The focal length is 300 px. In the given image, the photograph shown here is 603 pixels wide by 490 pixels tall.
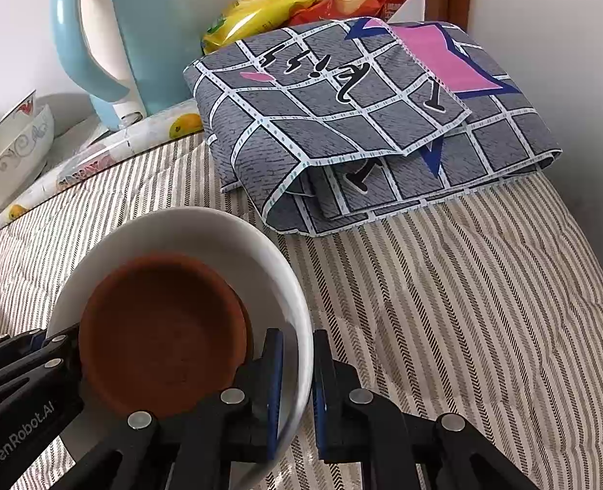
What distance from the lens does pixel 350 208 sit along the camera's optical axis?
6.95 inches

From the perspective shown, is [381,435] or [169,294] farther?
[169,294]

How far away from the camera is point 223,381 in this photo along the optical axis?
109mm

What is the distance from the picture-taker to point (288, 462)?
0.113 meters

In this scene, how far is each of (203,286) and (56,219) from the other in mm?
239

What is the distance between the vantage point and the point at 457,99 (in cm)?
18.4

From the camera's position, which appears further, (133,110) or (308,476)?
(133,110)

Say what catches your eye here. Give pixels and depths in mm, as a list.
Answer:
- brown dish [164, 330]: 122 mm
- striped cloth [461, 310]: 145 mm

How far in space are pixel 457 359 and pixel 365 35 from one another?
235 millimetres

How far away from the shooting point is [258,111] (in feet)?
0.507

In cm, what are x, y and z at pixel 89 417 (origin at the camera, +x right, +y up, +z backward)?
(-9.1, -7.3, -8.9)

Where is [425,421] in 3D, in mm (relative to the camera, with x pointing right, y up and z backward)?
(35, -48, -68)

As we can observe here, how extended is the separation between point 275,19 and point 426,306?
1.002 ft

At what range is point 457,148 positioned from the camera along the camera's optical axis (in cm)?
18.8

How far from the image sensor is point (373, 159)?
0.189 meters

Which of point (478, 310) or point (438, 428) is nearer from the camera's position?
point (438, 428)

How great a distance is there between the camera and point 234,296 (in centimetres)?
11.5
